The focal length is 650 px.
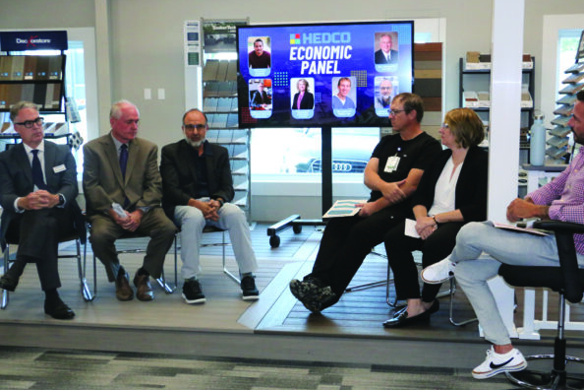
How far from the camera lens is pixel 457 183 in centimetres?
343

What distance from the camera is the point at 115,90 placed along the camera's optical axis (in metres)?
7.38

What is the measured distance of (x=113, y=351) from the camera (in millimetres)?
3483

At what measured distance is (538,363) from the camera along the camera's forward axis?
306 centimetres

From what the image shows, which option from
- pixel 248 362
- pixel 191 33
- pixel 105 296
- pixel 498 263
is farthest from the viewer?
pixel 191 33

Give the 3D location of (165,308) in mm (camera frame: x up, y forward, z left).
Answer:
(-655, 3766, 728)

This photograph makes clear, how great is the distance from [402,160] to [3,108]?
15.7 ft

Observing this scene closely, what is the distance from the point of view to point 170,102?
728 cm

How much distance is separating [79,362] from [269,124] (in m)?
2.93

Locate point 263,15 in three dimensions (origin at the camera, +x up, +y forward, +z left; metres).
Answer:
(1.93, 7.01, 0.30)

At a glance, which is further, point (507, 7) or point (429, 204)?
point (429, 204)

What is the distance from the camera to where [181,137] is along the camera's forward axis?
7.28 m

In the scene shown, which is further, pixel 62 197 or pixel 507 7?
pixel 62 197

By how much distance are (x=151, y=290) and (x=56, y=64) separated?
3.80 metres

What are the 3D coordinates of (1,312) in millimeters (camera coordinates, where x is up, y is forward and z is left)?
(-666, 3719, 1646)

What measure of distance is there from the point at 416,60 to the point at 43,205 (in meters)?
4.09

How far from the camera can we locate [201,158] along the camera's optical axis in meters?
4.31

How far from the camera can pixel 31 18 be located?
7455 mm

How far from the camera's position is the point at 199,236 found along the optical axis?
13.1ft

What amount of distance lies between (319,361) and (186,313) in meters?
0.84

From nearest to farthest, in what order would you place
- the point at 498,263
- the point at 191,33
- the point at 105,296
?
the point at 498,263 < the point at 105,296 < the point at 191,33

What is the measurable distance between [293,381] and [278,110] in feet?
10.1

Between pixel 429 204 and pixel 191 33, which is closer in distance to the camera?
pixel 429 204
